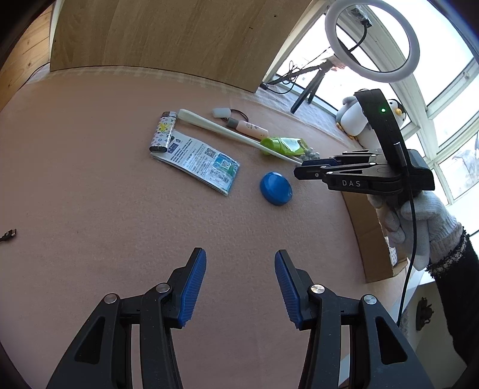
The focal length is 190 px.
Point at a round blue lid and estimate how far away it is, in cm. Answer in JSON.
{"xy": [275, 187], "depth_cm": 25.3}
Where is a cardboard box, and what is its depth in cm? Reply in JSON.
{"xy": [378, 255], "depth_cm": 26.7}
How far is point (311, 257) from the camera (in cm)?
24.4
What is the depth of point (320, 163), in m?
0.235
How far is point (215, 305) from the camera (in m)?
0.163
